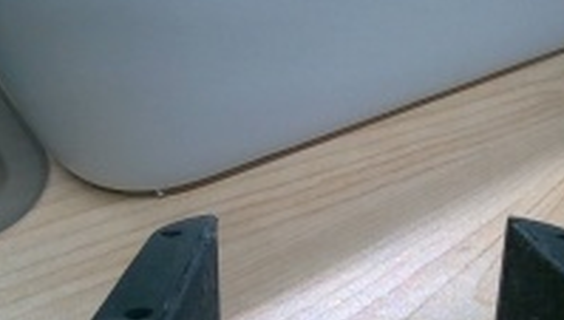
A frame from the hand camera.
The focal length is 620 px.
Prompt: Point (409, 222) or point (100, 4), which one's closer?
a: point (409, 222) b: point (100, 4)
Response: b

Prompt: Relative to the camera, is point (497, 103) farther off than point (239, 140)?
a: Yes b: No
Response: a

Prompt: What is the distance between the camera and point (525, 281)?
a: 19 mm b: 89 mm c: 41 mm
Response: b

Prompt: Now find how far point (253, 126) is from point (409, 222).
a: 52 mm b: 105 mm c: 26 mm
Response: a

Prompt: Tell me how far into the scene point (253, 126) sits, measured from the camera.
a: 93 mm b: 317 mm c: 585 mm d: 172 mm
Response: d

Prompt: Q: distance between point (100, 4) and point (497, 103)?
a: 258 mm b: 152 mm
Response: b

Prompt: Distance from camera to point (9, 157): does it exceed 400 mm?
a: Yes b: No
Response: b

